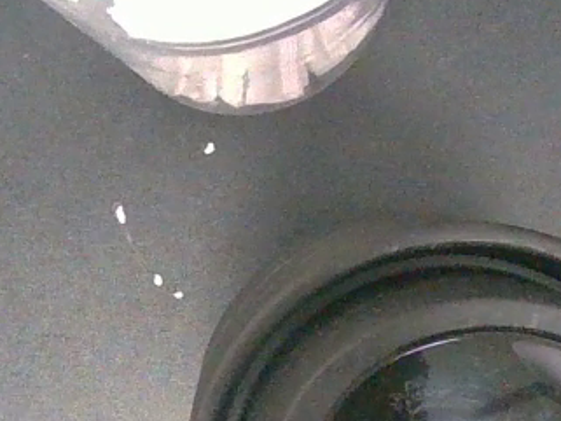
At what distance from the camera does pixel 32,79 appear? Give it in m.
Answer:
Somewhere near 0.19 metres.
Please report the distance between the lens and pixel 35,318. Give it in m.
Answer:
Roughly 0.19 metres from the viewpoint.
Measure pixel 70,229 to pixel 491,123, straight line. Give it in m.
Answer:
roughly 0.12 metres
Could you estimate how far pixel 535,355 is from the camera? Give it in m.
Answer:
Around 0.10 metres.
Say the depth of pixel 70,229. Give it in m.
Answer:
Around 0.19 metres.
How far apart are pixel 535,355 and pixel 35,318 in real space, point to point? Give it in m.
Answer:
That's roughly 0.14 metres.
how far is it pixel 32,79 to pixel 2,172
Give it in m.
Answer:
Close to 0.03 metres.
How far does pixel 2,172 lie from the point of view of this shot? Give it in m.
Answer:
Around 0.19 metres.
